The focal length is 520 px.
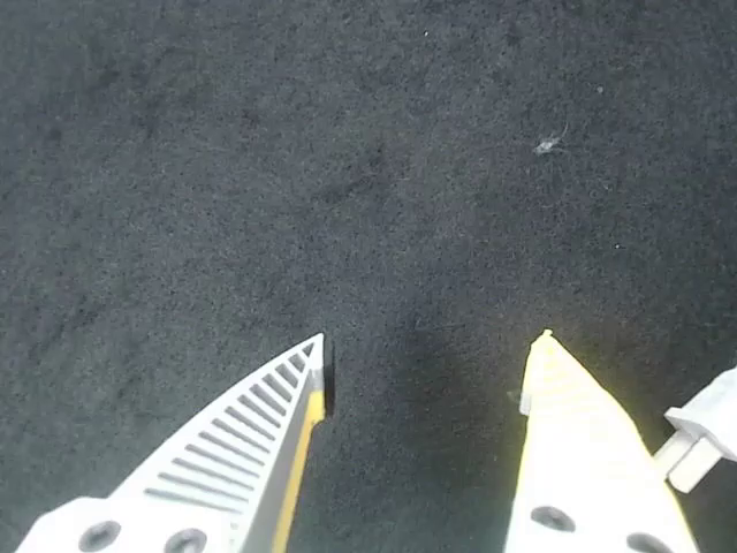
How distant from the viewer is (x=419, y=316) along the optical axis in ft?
0.535

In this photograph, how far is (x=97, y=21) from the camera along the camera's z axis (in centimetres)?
17.9

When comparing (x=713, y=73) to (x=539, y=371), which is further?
(x=713, y=73)

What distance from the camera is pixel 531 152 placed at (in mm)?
166

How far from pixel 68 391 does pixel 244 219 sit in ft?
0.257

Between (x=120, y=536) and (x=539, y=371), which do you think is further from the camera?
(x=539, y=371)

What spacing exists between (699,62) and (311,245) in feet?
0.445

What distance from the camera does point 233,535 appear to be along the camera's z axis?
74 millimetres

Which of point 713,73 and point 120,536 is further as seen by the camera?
point 713,73

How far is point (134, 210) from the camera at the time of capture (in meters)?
0.172

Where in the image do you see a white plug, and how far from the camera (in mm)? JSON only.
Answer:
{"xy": [701, 436], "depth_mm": 138}

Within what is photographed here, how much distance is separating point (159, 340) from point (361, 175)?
3.29 inches

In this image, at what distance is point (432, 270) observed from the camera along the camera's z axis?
164 mm

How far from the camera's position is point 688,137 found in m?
0.163

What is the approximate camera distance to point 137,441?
166 mm

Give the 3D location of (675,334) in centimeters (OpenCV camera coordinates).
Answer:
(9.6, 1.9, 15.8)

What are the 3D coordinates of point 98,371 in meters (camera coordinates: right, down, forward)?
(-0.082, 0.033, 0.168)
